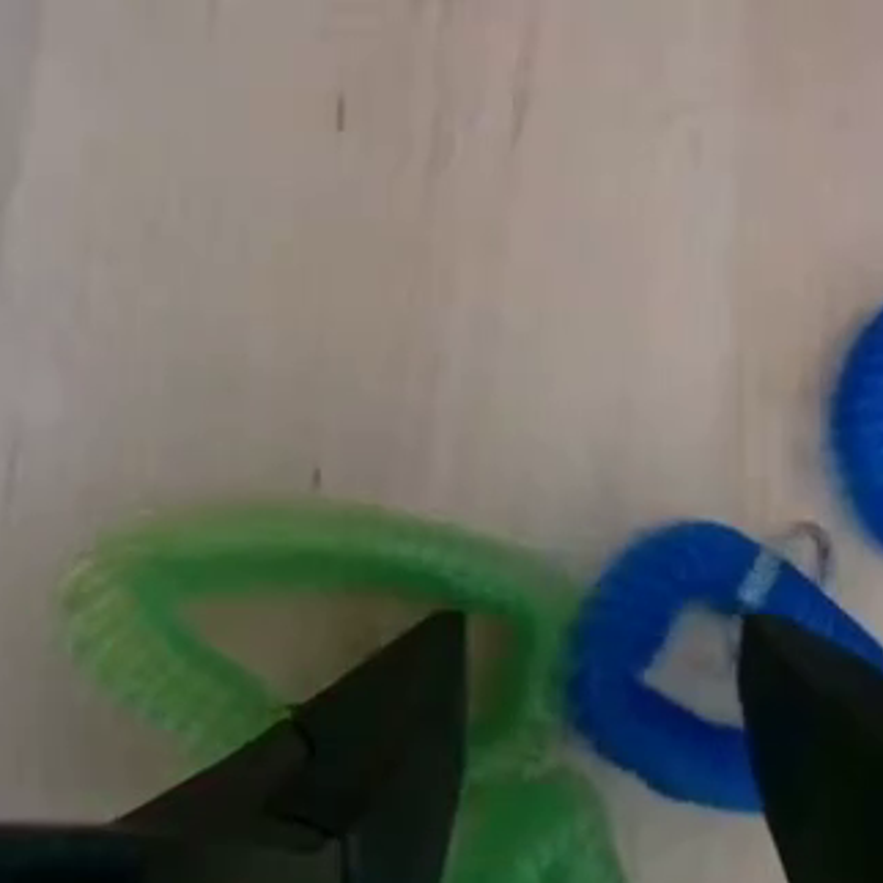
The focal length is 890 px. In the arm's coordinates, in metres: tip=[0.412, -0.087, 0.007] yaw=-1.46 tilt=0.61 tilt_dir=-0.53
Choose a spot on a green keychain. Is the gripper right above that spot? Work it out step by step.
Green keychain: pixel (533, 851)
Going straight down, the gripper lands at: (593, 656)
Error right in the image ≈ -0.008 m
Error up in the image ≈ -0.023 m
Image right, in the arm's axes = (cos(yaw), sin(yaw)) = (cos(-1.46), sin(-1.46)) = (0.111, -0.994)
Image up, in the arm's axes = (-sin(yaw), cos(yaw)) = (0.994, 0.111)
Move = error right × image right + error up × image up = -0.008 × (0.111, -0.994) + (-0.023) × (0.994, 0.111) = (-0.024, 0.005) m
New position = tip + move = (0.412, -0.087) + (-0.024, 0.005) = (0.388, -0.082) m
Distance to move = √((-0.024)² + 0.005²) = 0.025 m
Lined up (within 0.02 m)? 0.025 ≥ 0.02, so no
